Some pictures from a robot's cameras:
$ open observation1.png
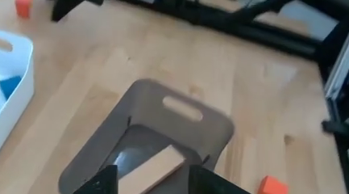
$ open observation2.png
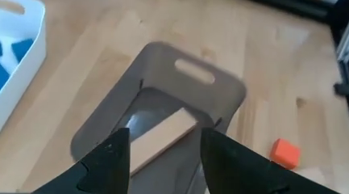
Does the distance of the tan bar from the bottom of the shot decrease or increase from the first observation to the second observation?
increase
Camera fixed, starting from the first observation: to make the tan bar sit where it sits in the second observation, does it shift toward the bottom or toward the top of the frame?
toward the top
